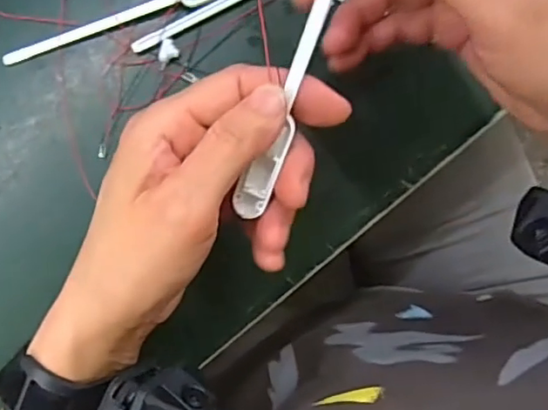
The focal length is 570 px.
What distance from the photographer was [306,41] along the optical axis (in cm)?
22.5

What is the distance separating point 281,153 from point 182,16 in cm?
11.6

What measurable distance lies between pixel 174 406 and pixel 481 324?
19.4 centimetres

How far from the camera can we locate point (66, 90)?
30.0cm

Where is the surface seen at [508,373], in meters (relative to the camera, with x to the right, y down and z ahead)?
(0.102, 0.078, 0.283)

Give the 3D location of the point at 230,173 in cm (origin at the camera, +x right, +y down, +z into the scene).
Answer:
(-1.8, -1.1, 21.1)

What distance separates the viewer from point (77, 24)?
0.972 feet

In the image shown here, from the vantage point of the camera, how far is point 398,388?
0.292 metres

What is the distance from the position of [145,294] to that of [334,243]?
0.142 metres

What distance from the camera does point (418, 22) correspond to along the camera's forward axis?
0.288 metres

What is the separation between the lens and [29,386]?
22.1cm

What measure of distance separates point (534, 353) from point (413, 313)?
97 millimetres

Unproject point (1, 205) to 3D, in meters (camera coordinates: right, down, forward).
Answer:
(-0.155, 0.000, 0.298)

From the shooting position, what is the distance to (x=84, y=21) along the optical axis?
297 mm

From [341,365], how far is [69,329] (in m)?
0.172

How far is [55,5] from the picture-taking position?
0.295 metres

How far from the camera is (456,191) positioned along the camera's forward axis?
49.3cm
